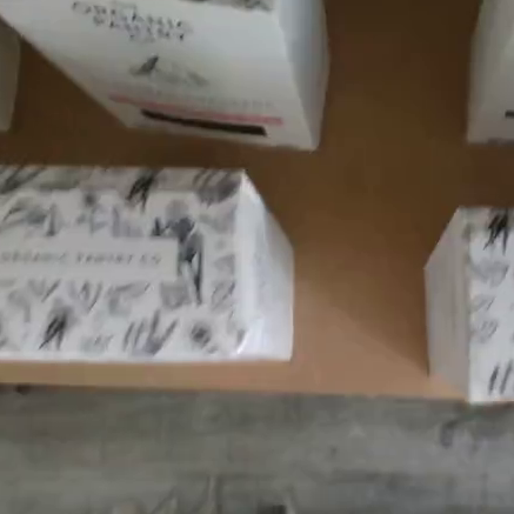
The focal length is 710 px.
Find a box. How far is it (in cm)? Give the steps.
Location: (88, 264)
Edge pixels: (124, 168), (124, 361)
Apparent size = 361 - 168 = 193 px
Actual size: about 6.6 cm
Distance = focal length * actual size / apparent size = 710 * 6.6 / 193 = 24.3 cm
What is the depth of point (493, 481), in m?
0.468
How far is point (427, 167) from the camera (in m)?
0.429
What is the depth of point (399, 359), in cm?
41.4
